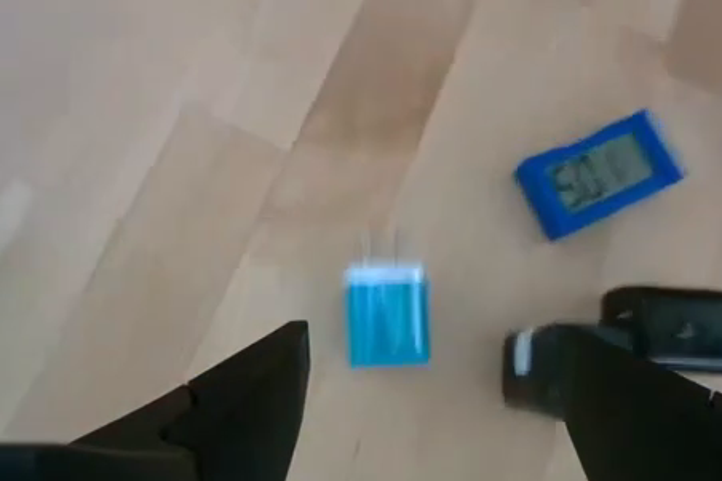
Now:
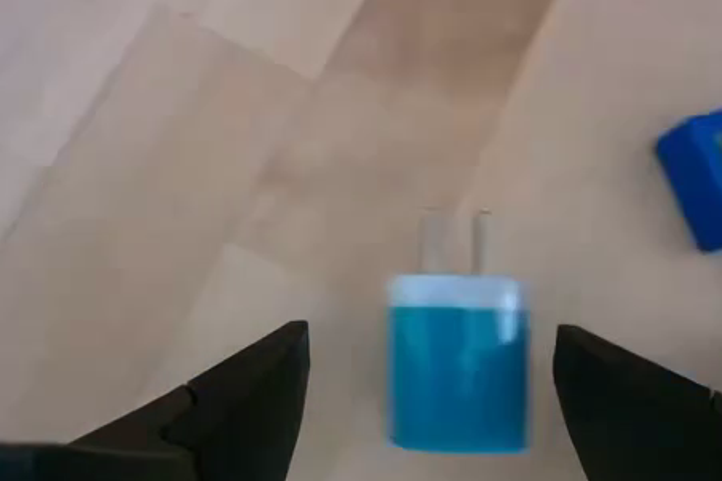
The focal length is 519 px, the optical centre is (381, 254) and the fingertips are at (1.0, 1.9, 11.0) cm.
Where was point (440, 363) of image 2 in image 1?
[376, 318]
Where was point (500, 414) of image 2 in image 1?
[414, 343]
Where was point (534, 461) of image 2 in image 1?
[437, 368]
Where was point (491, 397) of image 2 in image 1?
[408, 333]
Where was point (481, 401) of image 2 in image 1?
[402, 337]
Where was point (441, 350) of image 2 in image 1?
[376, 310]
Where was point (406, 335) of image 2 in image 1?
[354, 303]
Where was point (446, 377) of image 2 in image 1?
[380, 325]
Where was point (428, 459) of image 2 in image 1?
[371, 375]
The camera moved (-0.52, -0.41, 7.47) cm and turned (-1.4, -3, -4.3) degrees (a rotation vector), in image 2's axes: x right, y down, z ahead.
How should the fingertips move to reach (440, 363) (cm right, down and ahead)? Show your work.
Match in image 1: (376, 318)
Lens distortion: small
With the camera's turn undone = (376, 318) rotated by (1.4, 3, 4.3) degrees = (399, 306)
Disparity in y = 306 − 363 = -57 px
Pixels from centre = 306 − 254 = 52 px
Depth = (focal length × move down − pixels from centre × move ahead) / disparity = (519 × (-0.41) − 52 × 7.47) / (-57) = (-212.79 − 388.44) / (-57) = -601.23 / (-57) = 10.5 cm
Right of the camera = (x − centre x) × depth / focal length = (440 − 381) × 10.5 / 519 = 1.2 cm
Down from the camera = (y − centre y) × depth / focal length = (363 − 254) × 10.5 / 519 = 2.2 cm
Offset = (right, down, depth) − fingertips = (1.2, 2.2, 10.5) − (1.0, 1.9, 11.0) = (0.2, 0.3, -0.5) cm
If I closed now, would that point be between the fingertips? yes
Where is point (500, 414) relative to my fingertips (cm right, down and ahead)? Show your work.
Match in image 1: (414, 343)
Lens distortion: small
With the camera's turn undone = (414, 343) rotated by (1.4, 3, 4.3) degrees = (435, 334)
Disparity in y = 334 − 414 = -80 px
Pixels from centre = 334 − 254 = 80 px
Depth = (focal length × move down − pixels from centre × move ahead) / disparity = (519 × (-0.41) − 80 × 7.47) / (-80) = (-212.79 − 597.6) / (-80) = -810.39 / (-80) = 10.1 cm
Right of the camera = (x − centre x) × depth / focal length = (500 − 381) × 10.1 / 519 = 2.3 cm
Down from the camera = (y − centre y) × depth / focal length = (414 − 254) × 10.1 / 519 = 3.1 cm
Offset = (right, down, depth) − fingertips = (2.3, 3.1, 10.1) − (1.0, 1.9, 11.0) = (1.3, 1.2, -0.9) cm
If I closed now, would that point be between the fingertips? yes
